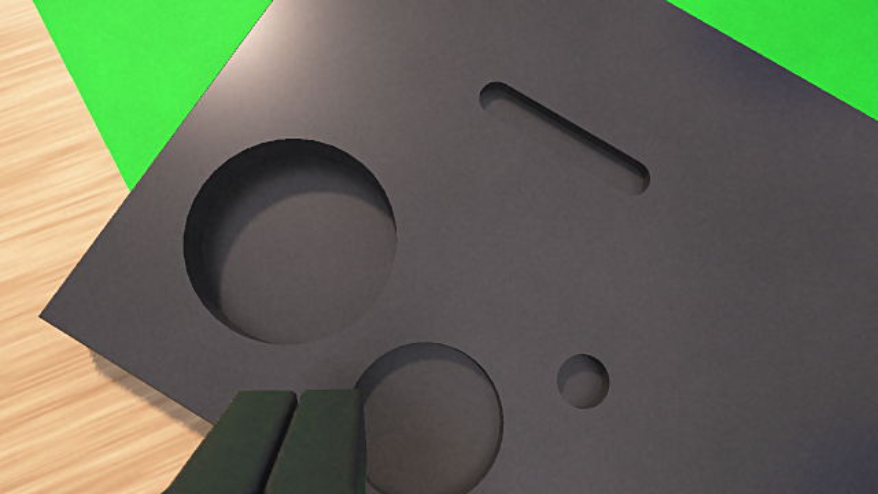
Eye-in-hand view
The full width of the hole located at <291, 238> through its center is 2.1 inches.
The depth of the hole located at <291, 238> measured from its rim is 0.6 inches.
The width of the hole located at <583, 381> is 0.5 inches.
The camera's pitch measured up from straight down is 11 deg.
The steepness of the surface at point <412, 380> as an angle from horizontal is 0 deg.
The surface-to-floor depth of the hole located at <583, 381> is 0.2 inches.
